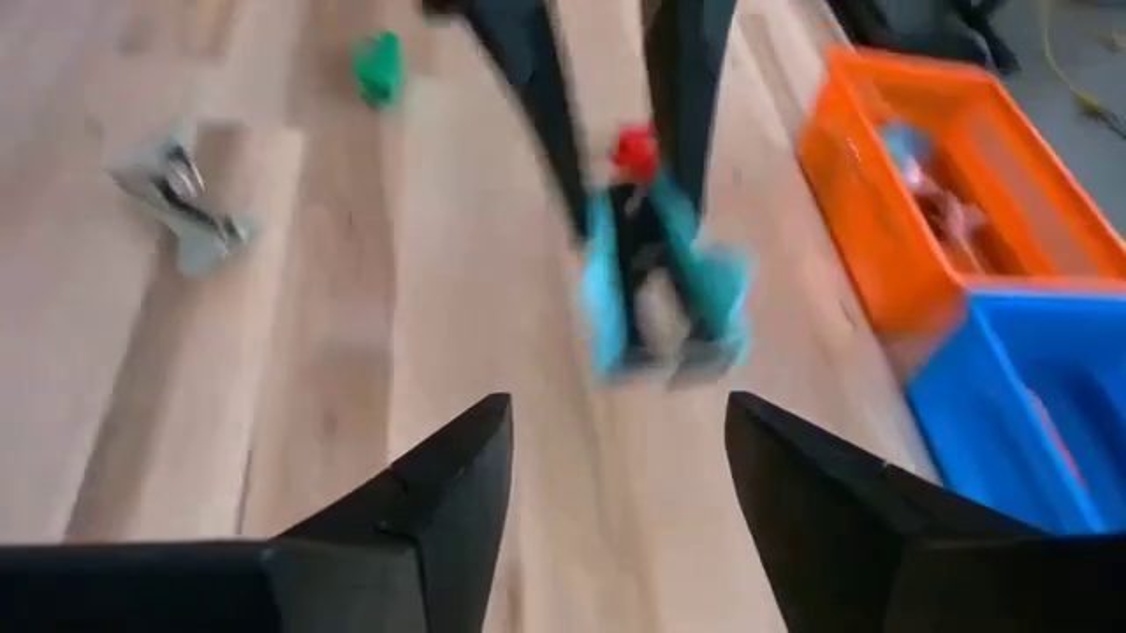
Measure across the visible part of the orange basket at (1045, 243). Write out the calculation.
Actual size ~ 12.0 cm
Edge pixels: (830, 231), (1041, 138)
Size in pixels = sqrt((1041 - 830)**2 + (231 - 138)**2) = 231 px
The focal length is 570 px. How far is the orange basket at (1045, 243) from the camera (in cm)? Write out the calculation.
Distance from the camera = focal length * actual size / size in pixels = 570 * 12.0 / 231 = 29.6 cm
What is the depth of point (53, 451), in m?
0.17
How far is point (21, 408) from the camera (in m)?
0.18
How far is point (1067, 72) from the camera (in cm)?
255.3
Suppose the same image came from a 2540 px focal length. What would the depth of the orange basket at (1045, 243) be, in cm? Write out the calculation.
Distance from the camera = focal length * actual size / size in pixels = 2540 * 12.0 / 231 = 131.9 cm
